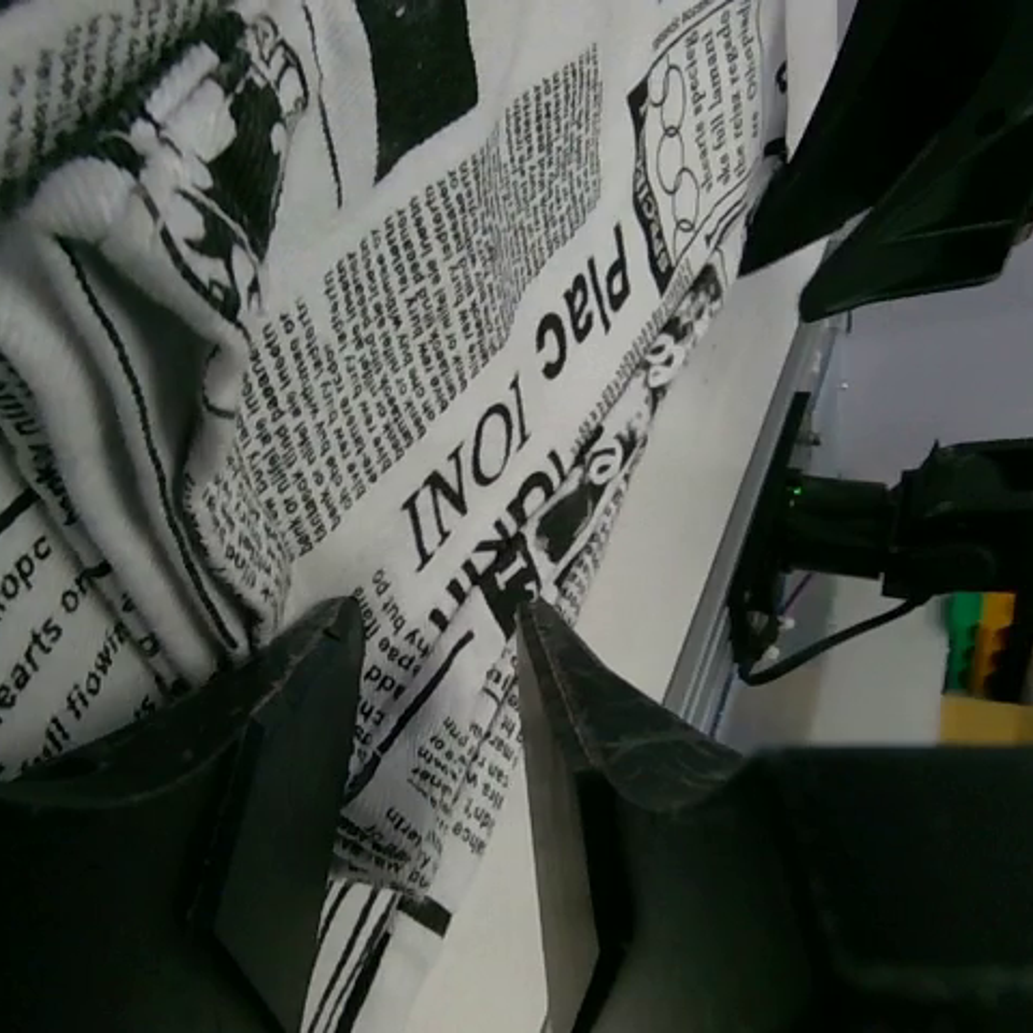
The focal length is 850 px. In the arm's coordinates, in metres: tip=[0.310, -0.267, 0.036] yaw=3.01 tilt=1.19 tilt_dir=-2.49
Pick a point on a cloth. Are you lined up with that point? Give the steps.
Cloth: at (214, 317)
Going straight down, the gripper lands at: (385, 612)
Gap right in the image ≈ -0.056 m
Gap up in the image ≈ 0.049 m
Image right, in the arm's axes = (cos(yaw), sin(yaw)) = (cos(3.01), sin(3.01)) = (-0.991, 0.131)
Image up, in the arm's axes = (-sin(yaw), cos(yaw)) = (-0.131, -0.991)
Move = gap right × image right + gap up × image up = -0.056 × (-0.991, 0.131) + 0.049 × (-0.131, -0.991) = (0.049, -0.056) m
Target = tip + move = (0.310, -0.267) + (0.049, -0.056) = (0.359, -0.323) m
Length of the move = √(0.049² + (-0.056)²) = 0.074 m
Lined up (within 0.02 m)? 0.074 ≥ 0.02, so no
